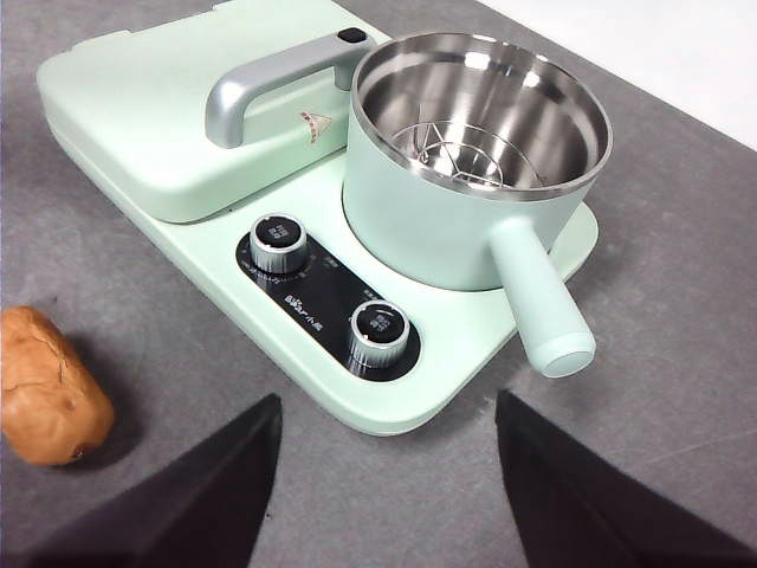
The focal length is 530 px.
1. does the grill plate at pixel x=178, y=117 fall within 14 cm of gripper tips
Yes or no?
No
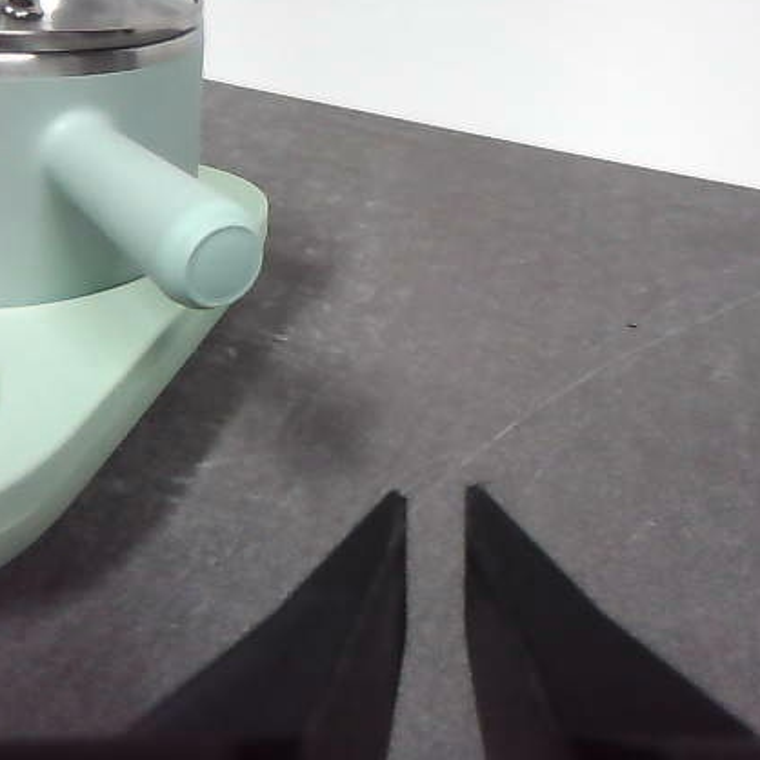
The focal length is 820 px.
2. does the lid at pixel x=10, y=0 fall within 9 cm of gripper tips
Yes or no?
No
